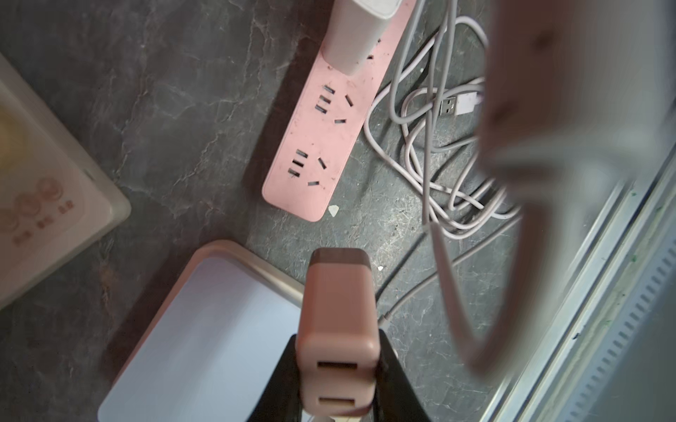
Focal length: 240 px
finger-to-pink adapter gap (inches) = 1.1
